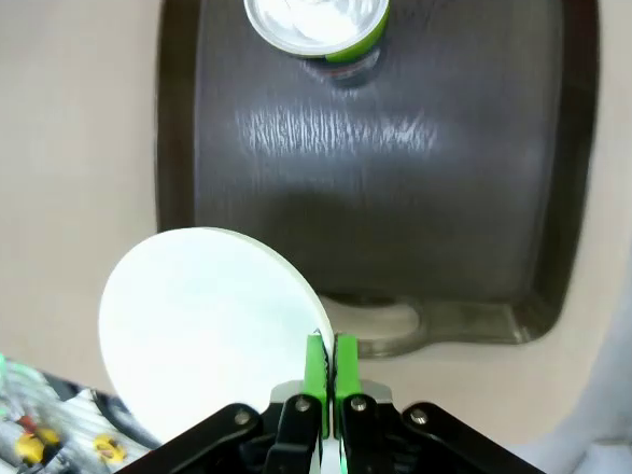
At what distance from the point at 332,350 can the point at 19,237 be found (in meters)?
0.351

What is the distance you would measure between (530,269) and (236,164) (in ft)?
0.725

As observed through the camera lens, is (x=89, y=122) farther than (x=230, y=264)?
Yes

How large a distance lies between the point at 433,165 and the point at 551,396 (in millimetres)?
233

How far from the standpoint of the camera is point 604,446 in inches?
52.26

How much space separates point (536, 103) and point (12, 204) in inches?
17.87

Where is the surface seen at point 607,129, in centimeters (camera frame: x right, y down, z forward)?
(20.6, -7.9, 21.6)

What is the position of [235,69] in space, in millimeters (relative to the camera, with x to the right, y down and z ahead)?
(-54, -112, 242)

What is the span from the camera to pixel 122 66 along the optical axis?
0.252m

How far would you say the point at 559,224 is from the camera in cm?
23.0

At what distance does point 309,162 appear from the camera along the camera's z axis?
25.4 centimetres

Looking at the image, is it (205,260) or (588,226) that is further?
(588,226)

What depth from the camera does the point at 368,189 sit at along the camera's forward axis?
0.253 m

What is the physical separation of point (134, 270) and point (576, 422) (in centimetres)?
184.3

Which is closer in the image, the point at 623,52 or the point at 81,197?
the point at 623,52

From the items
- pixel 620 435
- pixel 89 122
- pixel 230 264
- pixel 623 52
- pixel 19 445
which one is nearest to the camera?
pixel 230 264

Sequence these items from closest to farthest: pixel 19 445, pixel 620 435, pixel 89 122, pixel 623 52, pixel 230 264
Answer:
pixel 230 264 < pixel 623 52 < pixel 89 122 < pixel 19 445 < pixel 620 435

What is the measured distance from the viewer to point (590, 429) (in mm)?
1301

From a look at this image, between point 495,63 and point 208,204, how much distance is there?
21.9 cm

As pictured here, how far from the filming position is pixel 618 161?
0.220m

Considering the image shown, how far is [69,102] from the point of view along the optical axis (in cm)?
26.5

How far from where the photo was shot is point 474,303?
0.872ft

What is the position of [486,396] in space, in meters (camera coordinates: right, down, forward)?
(0.144, 0.135, 0.290)
